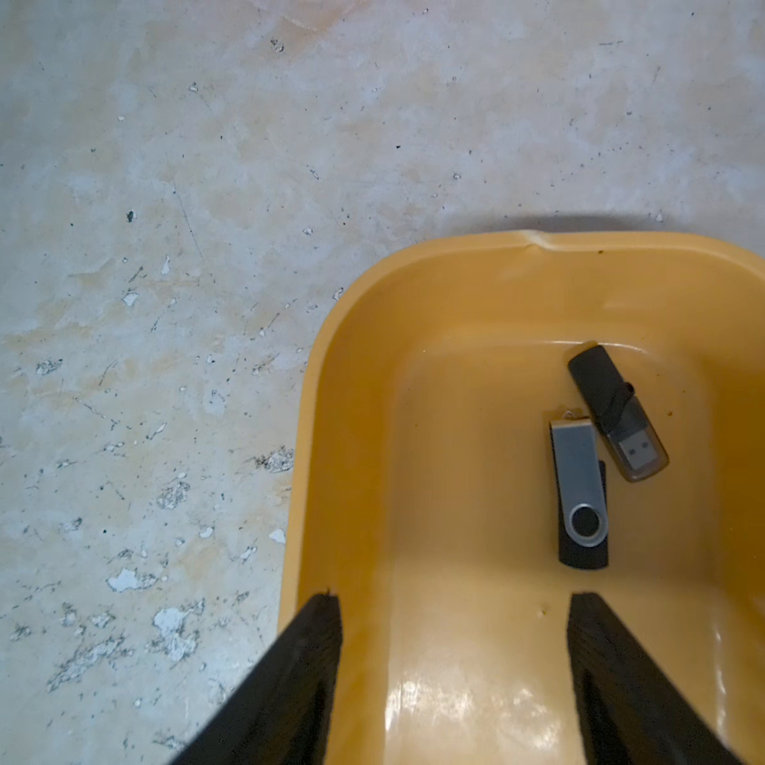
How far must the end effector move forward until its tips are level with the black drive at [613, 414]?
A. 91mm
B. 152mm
A. 91mm
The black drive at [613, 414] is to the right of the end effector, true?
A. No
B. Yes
B. Yes
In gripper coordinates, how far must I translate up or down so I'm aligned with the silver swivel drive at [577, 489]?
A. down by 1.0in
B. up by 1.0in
A. down by 1.0in
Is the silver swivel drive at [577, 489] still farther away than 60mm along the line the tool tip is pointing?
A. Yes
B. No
A. Yes
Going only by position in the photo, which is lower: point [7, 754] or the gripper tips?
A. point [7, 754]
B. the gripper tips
A. point [7, 754]
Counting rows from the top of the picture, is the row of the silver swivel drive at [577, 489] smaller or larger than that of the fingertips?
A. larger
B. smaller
B. smaller
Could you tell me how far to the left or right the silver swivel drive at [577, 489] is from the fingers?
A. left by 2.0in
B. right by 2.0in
B. right by 2.0in
